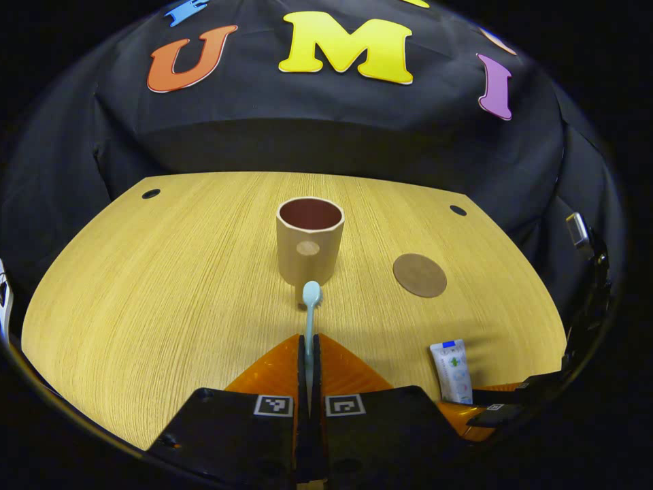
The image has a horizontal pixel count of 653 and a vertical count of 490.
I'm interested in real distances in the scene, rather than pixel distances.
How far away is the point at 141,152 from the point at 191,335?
0.623 m

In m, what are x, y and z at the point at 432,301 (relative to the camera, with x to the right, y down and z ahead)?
(0.150, 0.088, 0.271)

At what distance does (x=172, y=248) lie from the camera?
0.965 ft

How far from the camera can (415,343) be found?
0.725 ft

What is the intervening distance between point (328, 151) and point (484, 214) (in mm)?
494

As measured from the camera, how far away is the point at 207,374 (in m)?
0.163

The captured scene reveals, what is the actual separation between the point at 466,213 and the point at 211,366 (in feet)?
2.117

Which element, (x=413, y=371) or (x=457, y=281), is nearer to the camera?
(x=413, y=371)

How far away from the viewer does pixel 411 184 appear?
1.915 ft

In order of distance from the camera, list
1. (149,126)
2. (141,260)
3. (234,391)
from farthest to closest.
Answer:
1. (149,126)
2. (141,260)
3. (234,391)

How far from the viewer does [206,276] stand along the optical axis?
0.264 metres

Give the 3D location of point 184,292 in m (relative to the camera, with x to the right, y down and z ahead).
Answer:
(-0.186, 0.071, 0.237)

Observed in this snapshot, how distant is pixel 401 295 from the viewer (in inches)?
10.86

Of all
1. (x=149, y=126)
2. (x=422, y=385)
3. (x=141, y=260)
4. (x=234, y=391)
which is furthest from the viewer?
(x=149, y=126)

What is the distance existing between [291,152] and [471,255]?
48.7cm

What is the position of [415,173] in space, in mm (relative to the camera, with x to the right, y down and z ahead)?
(255, -231, 555)

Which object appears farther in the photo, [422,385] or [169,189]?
[169,189]

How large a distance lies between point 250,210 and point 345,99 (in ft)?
1.194

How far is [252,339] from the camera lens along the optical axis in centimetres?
20.8

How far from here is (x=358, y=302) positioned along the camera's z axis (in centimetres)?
26.2

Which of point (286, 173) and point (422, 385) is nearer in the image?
point (422, 385)

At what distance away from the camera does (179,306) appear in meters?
0.220

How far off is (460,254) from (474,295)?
4.00 inches
